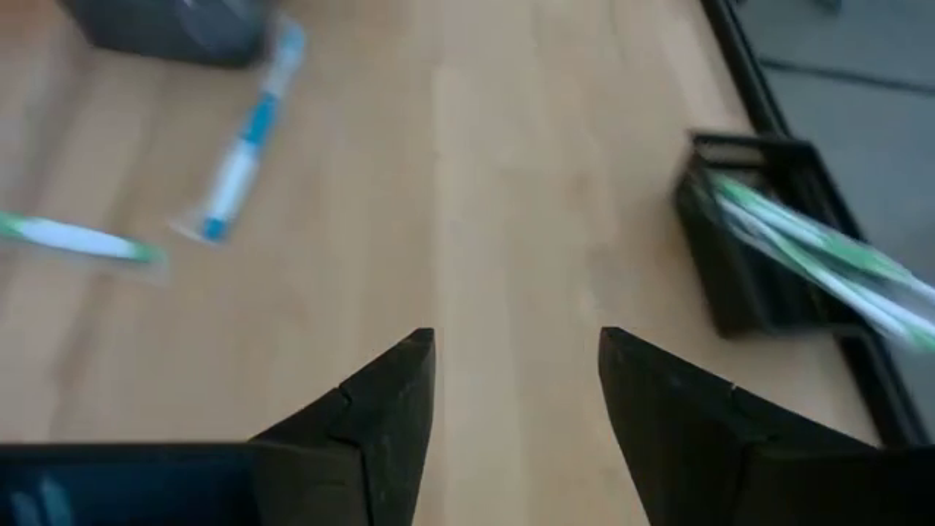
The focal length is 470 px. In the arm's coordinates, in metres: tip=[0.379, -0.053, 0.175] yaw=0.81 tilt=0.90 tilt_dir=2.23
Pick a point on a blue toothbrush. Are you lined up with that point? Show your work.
Blue toothbrush: pixel (241, 146)
Going straight down, the gripper lands at: (432, 458)
Gap right in the image ≈ -0.140 m
Gap up in the image ≈ 0.191 m
Image right, in the arm's axes = (cos(yaw), sin(yaw)) = (cos(0.81), sin(0.81)) = (0.689, 0.724)
Image up, in the arm's axes = (-sin(yaw), cos(yaw)) = (-0.724, 0.689)
Move = gap right × image right + gap up × image up = -0.140 × (0.689, 0.724) + 0.191 × (-0.724, 0.689) = (-0.235, 0.030) m
Target = tip + move = (0.379, -0.053) + (-0.235, 0.030) = (0.144, -0.023) m
Length of the move = √((-0.235)² + 0.030²) = 0.237 m
Lined up (within 0.02 m)? 0.237 ≥ 0.02, so no
